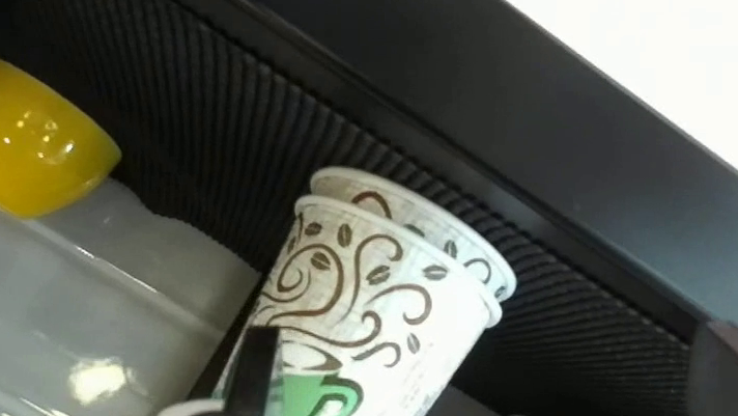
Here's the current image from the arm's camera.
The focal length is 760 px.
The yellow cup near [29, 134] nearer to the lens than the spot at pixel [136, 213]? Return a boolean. true
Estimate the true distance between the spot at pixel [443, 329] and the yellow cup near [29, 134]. 27.8 cm
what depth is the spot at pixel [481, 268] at 25.3 cm
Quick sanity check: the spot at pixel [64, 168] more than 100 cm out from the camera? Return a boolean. false
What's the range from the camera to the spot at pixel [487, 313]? 26.2 cm
